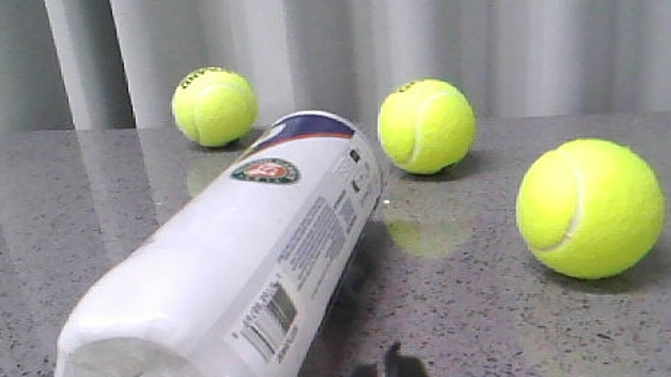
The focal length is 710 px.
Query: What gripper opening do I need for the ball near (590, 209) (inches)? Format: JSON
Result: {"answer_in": 2.6}
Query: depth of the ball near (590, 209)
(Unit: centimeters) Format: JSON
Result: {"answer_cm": 31.7}
